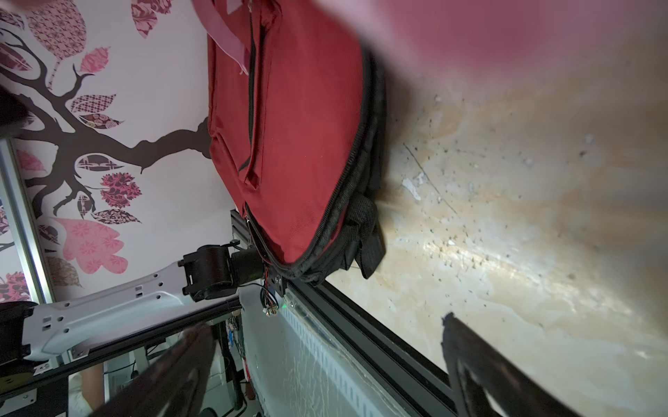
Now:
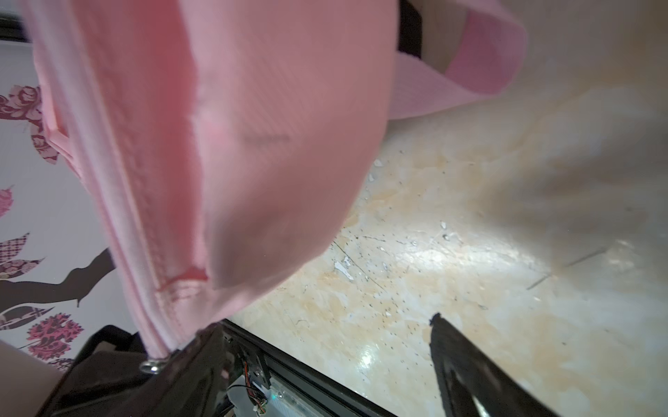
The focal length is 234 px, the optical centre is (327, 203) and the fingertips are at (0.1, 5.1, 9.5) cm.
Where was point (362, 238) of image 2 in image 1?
[453, 152]
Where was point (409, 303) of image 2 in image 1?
[486, 234]
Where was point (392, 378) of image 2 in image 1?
[426, 311]
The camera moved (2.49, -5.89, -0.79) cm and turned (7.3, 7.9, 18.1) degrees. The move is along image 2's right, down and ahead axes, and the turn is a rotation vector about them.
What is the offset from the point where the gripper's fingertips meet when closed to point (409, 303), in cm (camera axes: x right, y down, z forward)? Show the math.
Same point in image 1: (486, 234)
Lens distortion: small
Without the rotation = (486, 234) rotated by (-7.3, -7.9, -18.1) degrees = (450, 218)
Disparity in y = 218 - 303 = -85 px
Pixels from centre = 218 - 203 = 15 px
Depth = (focal length * move down - pixels from centre * move ahead) / disparity = (234 * (-5.89) - 15 * (-0.79)) / (-85) = (-1378.26 - (-11.85)) / (-85) = -1366.41 / (-85) = 16.1 cm
Right of the camera ≈ 5.7 cm
Down from the camera ≈ 6.5 cm
Offset = (right, down, depth) - fingertips = (5.7, 6.5, 16.1) - (0.1, 5.1, 9.5) = (5.6, 1.4, 6.6) cm
Between the fingers? no
